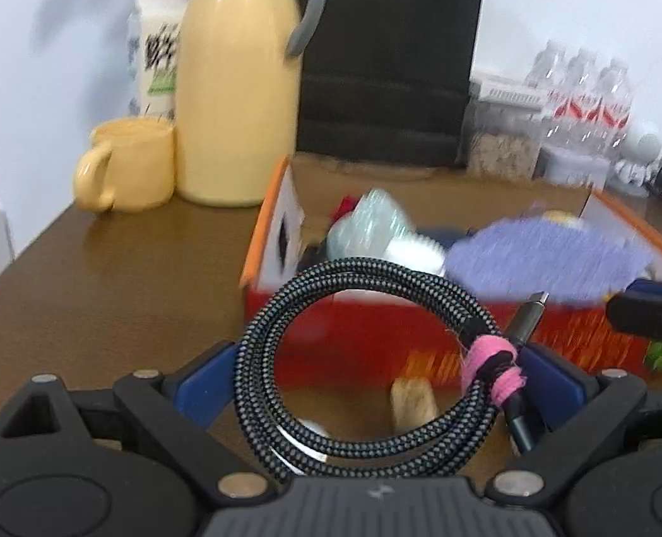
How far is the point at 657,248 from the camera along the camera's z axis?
13.26 inches

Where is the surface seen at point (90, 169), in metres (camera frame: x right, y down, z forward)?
(-0.234, -0.090, 0.406)

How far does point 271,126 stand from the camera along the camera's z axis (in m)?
0.475

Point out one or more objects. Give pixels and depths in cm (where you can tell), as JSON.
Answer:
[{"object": "coiled black-and-white braided cable", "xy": [322, 316]}, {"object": "yellow mug", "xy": [133, 164], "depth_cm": 44.8}, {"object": "black paper bag", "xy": [392, 51], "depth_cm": 56.0}, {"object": "purple cloth", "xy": [549, 259], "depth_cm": 30.7}, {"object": "pink tie", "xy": [490, 366]}, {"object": "yellow jug", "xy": [240, 82], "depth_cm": 43.8}]

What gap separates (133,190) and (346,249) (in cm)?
25.5

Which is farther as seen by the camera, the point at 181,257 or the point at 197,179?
the point at 197,179

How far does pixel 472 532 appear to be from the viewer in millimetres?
51

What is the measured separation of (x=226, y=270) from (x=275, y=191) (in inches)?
3.29

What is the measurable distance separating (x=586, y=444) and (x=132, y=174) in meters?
0.476

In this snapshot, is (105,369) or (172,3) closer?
(105,369)

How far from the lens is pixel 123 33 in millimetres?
633

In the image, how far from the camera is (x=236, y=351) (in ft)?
0.484

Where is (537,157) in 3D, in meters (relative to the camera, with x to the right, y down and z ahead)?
(0.311, -0.165, 0.649)

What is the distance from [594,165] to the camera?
0.608m

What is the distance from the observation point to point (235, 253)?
40.9 centimetres

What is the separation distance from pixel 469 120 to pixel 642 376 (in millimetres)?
442

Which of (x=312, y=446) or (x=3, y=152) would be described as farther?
(x=3, y=152)

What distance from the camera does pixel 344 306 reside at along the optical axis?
0.237 meters
